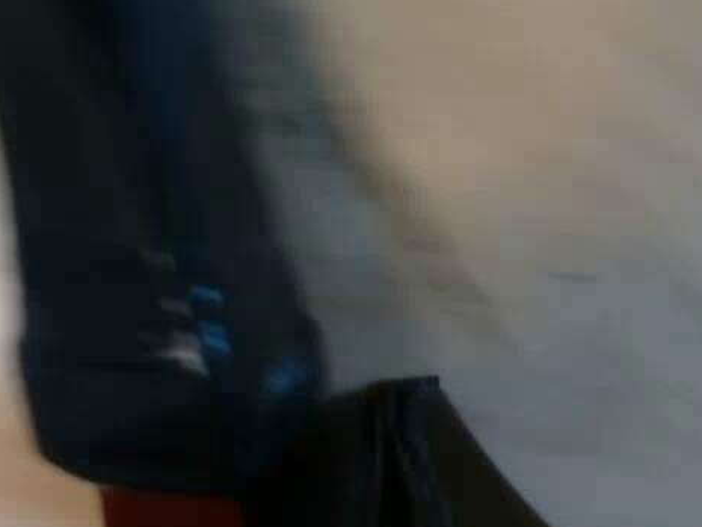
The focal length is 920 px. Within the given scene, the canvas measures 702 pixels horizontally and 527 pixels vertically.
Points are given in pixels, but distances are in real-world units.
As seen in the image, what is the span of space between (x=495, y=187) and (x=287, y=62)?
27 millimetres

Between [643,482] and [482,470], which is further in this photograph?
[643,482]

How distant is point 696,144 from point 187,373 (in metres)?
0.06

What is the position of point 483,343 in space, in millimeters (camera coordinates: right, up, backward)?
(16, -10, -110)

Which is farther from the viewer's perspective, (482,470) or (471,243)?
(471,243)

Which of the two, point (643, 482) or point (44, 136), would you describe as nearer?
point (44, 136)

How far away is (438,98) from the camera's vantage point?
9.9 centimetres

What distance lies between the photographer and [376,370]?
0.369 ft

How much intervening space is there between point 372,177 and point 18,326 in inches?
1.77

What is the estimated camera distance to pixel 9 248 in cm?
10.5

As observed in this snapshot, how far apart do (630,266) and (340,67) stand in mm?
40

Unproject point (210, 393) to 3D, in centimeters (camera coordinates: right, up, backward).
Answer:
(-1.5, -1.4, -10.0)

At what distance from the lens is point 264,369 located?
0.331ft

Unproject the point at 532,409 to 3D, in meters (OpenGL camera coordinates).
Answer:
(0.022, -0.018, -0.114)

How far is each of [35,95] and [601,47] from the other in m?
0.06

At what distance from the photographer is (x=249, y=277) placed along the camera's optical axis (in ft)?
0.33

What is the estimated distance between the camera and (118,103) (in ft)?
0.31

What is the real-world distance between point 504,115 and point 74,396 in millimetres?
57

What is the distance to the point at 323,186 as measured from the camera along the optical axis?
0.338ft

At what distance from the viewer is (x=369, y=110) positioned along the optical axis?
0.10 metres

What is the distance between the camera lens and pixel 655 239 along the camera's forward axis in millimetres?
104
